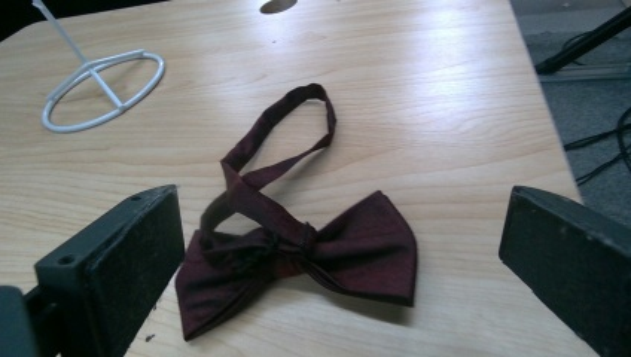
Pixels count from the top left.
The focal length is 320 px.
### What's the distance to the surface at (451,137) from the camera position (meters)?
approx. 0.204m

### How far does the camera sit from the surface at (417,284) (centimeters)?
approx. 15.1cm

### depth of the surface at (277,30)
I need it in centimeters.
approx. 35.8cm

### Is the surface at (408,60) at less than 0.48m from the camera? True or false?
true

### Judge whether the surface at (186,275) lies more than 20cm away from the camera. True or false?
false

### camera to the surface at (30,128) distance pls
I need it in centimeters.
approx. 33.6cm

